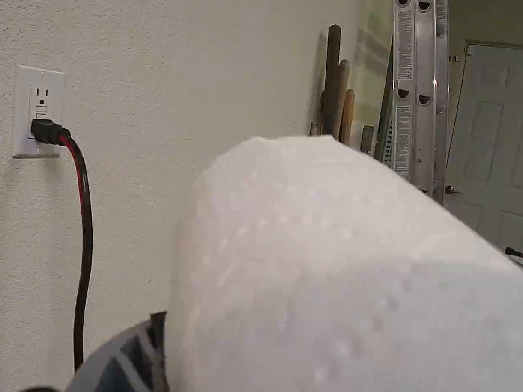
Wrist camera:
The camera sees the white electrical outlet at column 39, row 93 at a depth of 51.3cm.
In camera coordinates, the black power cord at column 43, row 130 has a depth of 50.5cm.
